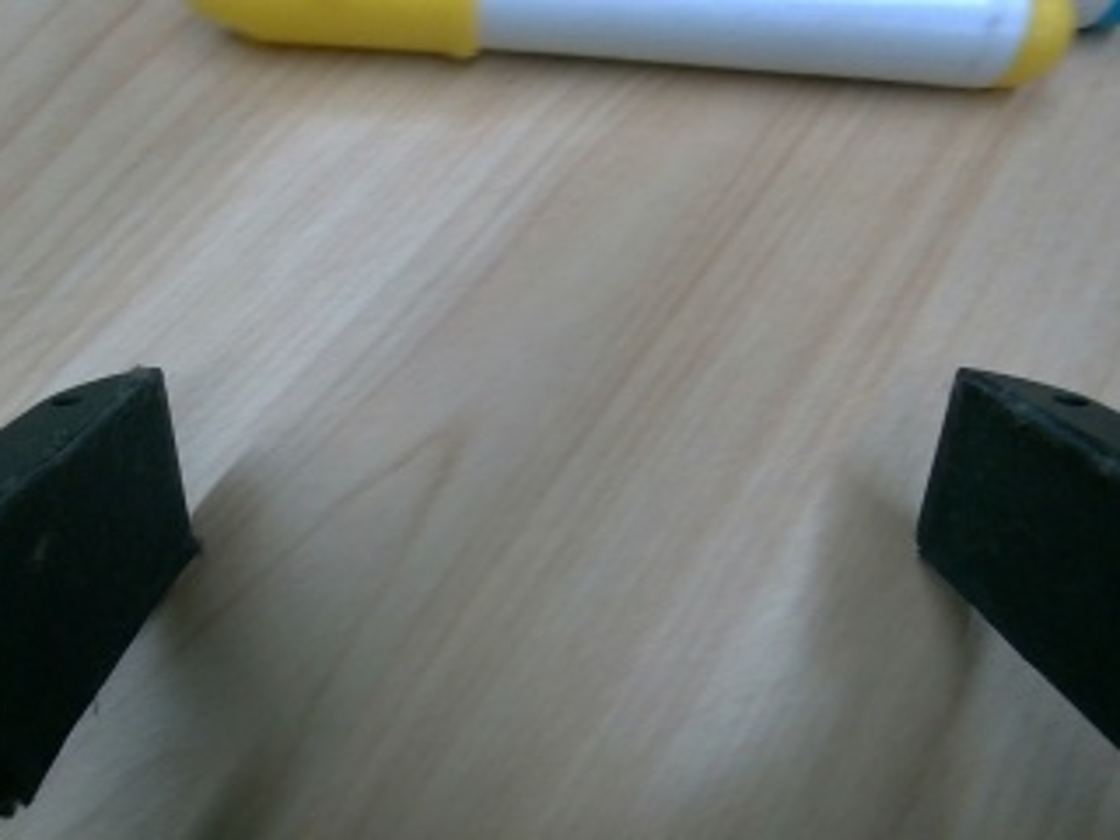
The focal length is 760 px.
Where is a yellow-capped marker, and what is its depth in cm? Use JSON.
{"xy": [953, 43], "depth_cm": 11.1}
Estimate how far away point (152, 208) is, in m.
0.11
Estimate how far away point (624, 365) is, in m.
0.10
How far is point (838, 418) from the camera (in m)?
0.10
